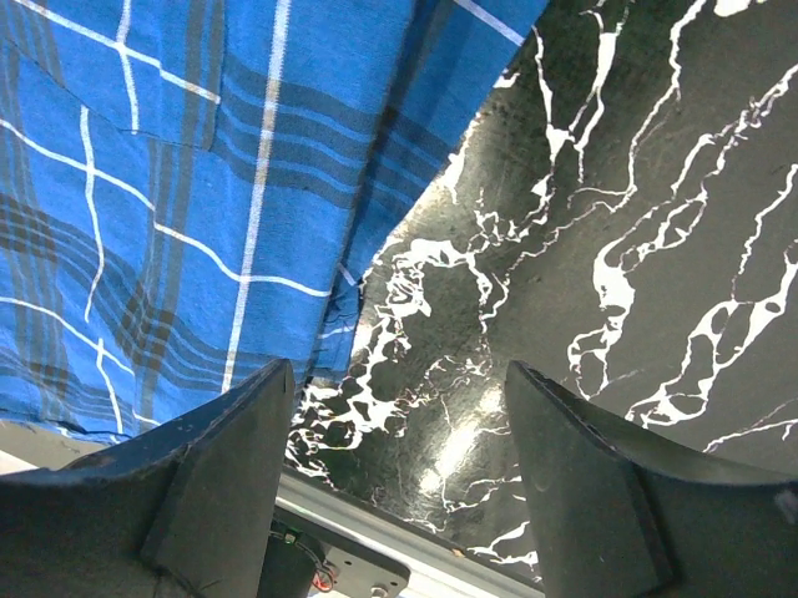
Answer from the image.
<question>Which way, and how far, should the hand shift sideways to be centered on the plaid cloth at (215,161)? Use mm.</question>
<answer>Measured sideways from the fingers, the position of the plaid cloth at (215,161) is 72mm left.</answer>
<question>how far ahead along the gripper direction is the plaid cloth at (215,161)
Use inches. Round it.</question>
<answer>The along-axis distance from the fingertips to the plaid cloth at (215,161) works out to 3in.</answer>
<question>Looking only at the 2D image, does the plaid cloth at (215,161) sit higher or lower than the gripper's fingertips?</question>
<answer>The plaid cloth at (215,161) is higher in the 2D image.</answer>
